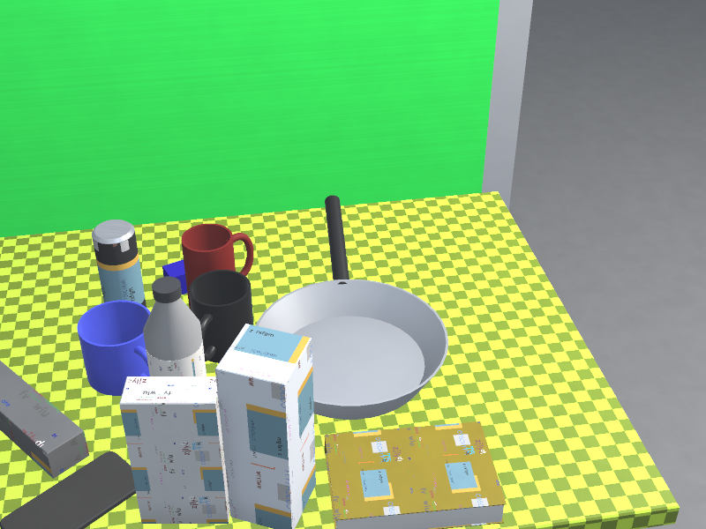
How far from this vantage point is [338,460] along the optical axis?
1045 millimetres

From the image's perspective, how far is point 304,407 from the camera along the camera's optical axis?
0.958 meters

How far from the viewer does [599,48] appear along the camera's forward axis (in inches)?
149.40

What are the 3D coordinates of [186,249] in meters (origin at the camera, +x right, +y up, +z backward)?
(-0.211, 0.018, -1.231)

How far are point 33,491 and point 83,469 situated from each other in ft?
0.182

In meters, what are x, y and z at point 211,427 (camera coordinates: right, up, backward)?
(-0.136, -0.156, -0.930)

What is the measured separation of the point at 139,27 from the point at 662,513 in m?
0.959

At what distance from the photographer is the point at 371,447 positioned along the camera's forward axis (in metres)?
1.061

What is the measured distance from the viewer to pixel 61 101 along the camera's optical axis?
4.769 ft

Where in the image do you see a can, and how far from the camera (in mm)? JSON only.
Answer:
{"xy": [118, 262], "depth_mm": 1220}

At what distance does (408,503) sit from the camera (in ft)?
3.272

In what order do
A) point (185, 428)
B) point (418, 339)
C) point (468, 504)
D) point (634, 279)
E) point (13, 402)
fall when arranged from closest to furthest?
point (185, 428), point (468, 504), point (13, 402), point (418, 339), point (634, 279)

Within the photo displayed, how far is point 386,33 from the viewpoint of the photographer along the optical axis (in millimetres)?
1483

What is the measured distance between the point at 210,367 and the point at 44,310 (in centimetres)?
26.1

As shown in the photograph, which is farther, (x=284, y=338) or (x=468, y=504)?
(x=468, y=504)

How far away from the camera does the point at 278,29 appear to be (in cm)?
144.9

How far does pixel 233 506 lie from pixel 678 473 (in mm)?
1297

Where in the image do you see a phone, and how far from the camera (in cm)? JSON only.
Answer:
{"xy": [78, 497], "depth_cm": 103.0}

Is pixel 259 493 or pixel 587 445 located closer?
pixel 259 493
